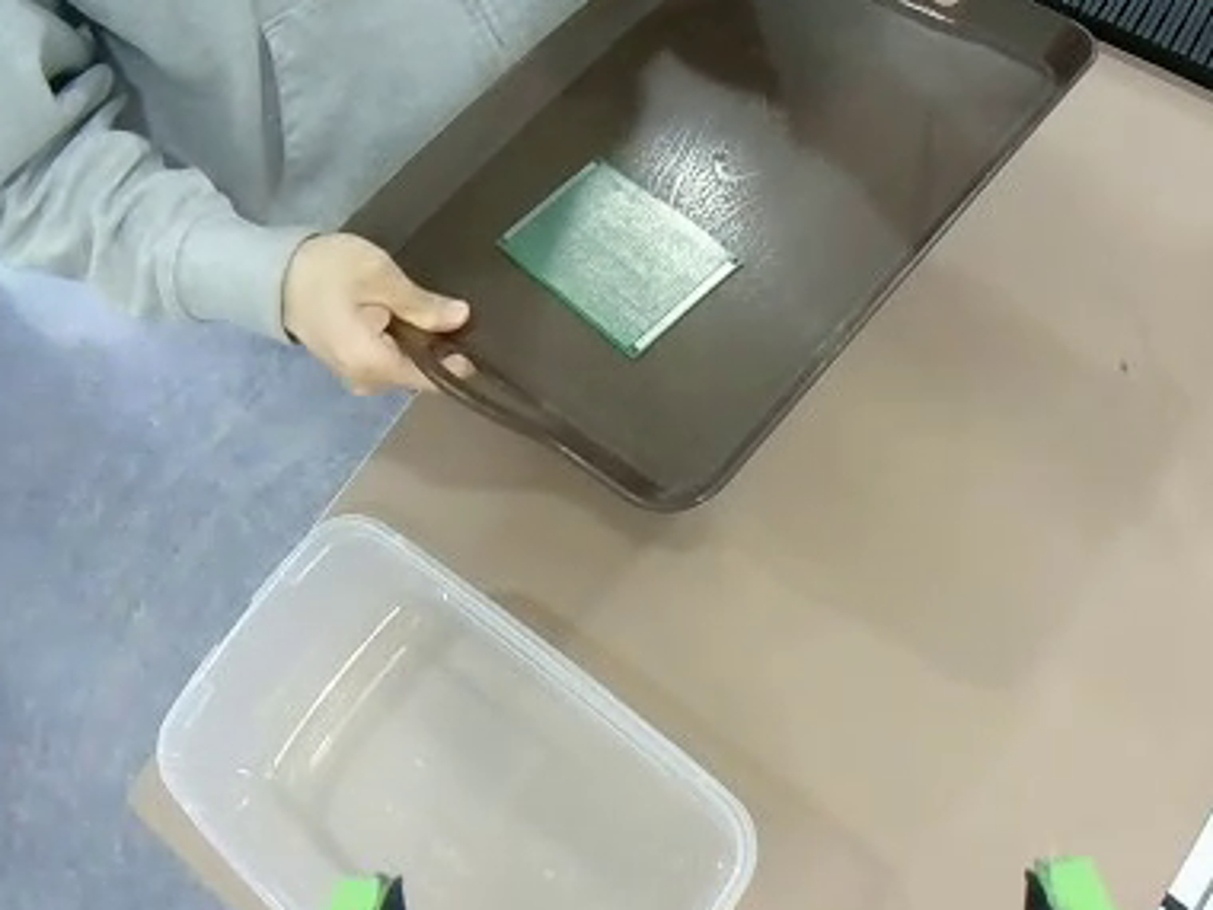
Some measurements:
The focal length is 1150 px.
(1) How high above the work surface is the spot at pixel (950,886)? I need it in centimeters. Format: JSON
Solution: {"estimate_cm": 0.0}
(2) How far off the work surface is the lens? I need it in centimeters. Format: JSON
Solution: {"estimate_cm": 68.5}
